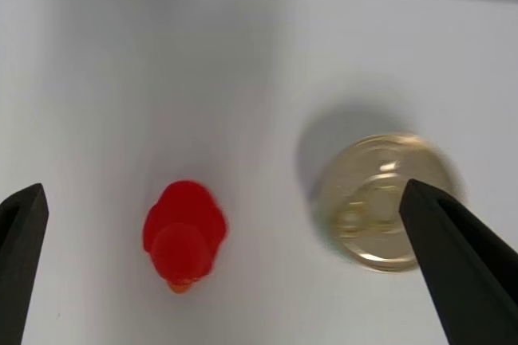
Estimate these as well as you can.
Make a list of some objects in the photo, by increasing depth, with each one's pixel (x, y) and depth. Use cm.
red plastic object: [183, 233], 24.5 cm
gold tin can: [360, 193], 24.7 cm

